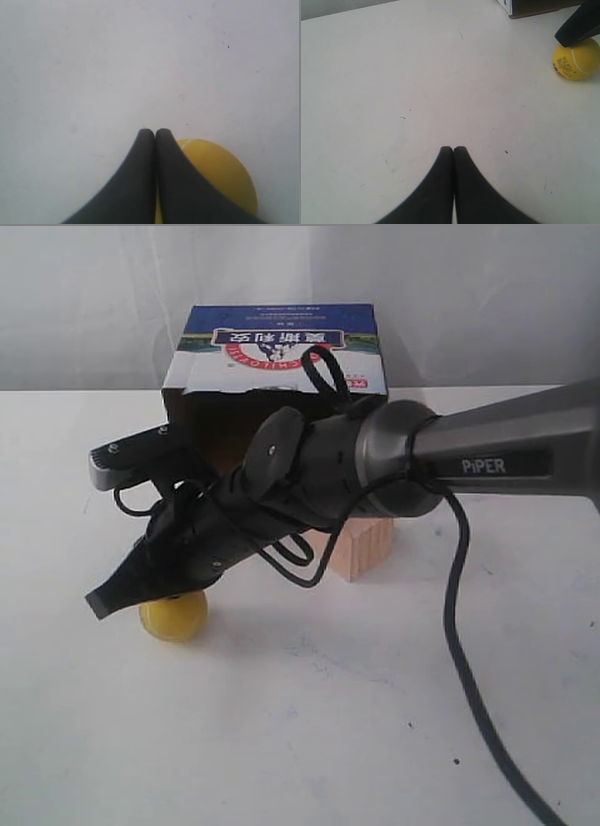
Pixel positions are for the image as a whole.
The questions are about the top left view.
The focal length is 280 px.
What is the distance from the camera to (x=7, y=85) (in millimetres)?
226

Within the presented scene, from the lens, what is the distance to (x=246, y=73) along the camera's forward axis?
0.635 ft

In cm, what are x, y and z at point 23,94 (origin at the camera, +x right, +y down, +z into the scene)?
(-9.8, -1.3, 22.1)

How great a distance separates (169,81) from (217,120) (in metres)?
0.043

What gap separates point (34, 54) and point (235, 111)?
16.5 centimetres

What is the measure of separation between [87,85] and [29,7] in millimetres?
101

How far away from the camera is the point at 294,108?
0.597ft

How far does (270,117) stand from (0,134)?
192mm

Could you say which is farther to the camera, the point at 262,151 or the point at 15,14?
the point at 15,14

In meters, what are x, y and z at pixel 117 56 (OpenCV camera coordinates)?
(-0.025, -0.043, 0.215)

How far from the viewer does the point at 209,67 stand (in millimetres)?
199

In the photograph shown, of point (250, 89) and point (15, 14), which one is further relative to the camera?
point (15, 14)

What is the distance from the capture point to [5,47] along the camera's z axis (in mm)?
238

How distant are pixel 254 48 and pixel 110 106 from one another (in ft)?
0.362

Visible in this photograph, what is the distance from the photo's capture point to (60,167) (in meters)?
0.199

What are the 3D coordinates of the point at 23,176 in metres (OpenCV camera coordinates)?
(-0.088, 0.045, 0.202)

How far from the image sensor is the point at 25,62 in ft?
0.753

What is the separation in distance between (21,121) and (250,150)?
164 millimetres

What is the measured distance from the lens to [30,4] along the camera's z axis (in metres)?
0.247

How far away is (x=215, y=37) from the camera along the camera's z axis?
0.205 metres

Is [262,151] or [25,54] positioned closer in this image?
[262,151]
